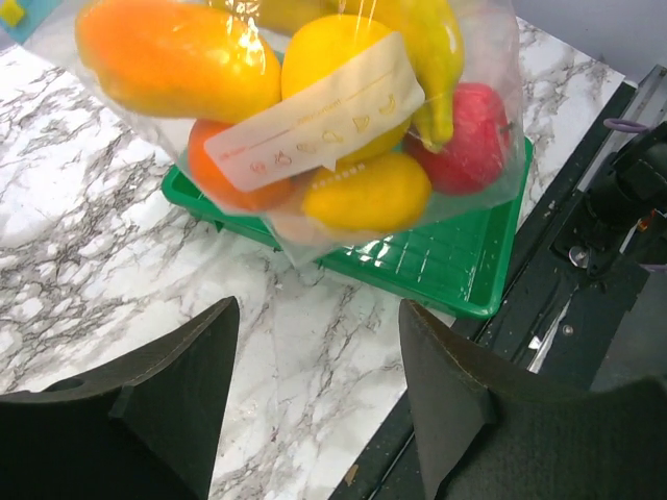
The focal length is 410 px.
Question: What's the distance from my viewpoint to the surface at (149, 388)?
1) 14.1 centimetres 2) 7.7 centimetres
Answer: 2

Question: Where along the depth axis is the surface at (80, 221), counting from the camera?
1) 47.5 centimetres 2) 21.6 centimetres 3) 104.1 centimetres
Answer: 1

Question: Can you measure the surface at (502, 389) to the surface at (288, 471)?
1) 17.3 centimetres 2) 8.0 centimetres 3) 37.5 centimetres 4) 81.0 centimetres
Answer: 3

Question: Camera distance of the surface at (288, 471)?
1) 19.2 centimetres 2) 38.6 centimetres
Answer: 2

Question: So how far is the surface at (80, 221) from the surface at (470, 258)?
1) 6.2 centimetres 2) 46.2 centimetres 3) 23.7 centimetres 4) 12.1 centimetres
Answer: 2

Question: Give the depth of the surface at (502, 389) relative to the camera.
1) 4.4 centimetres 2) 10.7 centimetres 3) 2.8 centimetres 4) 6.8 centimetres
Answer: 4

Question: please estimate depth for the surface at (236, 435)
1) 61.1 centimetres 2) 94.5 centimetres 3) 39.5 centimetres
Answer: 3

